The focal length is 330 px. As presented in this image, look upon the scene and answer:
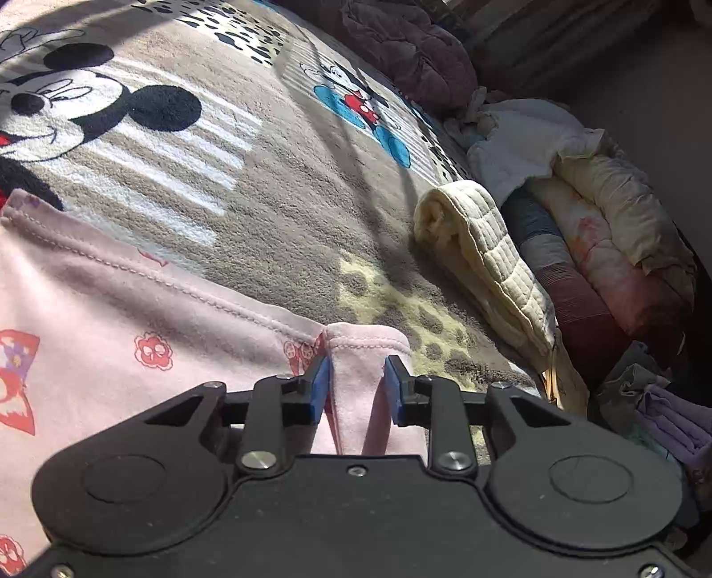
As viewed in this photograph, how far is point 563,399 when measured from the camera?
392 mm

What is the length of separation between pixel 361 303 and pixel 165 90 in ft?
0.689

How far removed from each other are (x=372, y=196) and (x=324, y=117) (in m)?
0.129

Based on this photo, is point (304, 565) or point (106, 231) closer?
point (304, 565)

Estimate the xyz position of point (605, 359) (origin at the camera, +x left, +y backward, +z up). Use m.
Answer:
(-0.472, -0.493, -0.140)

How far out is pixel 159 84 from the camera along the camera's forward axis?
0.179m

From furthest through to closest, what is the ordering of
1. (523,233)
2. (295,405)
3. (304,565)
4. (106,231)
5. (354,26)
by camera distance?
(354,26) → (523,233) → (106,231) → (295,405) → (304,565)

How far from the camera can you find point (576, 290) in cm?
56.1

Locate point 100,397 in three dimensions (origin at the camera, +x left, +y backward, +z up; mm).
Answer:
(84, -79, -36)

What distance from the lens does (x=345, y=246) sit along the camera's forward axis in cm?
22.6

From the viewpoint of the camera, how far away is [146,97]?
162 mm

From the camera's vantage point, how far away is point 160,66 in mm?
189

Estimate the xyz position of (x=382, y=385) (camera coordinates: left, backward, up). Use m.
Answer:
(-0.011, -0.150, -0.046)

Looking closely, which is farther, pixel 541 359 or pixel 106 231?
pixel 541 359

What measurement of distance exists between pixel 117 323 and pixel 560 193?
2.813ft

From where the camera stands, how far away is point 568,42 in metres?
1.024

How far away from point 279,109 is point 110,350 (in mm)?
265

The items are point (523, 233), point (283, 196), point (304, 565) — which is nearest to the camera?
point (304, 565)

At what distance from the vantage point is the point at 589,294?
552 millimetres

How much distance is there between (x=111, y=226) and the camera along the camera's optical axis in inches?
4.45

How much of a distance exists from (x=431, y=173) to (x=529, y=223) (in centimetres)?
33.0

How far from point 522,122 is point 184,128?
97.9 centimetres

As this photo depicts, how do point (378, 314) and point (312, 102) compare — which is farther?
point (312, 102)
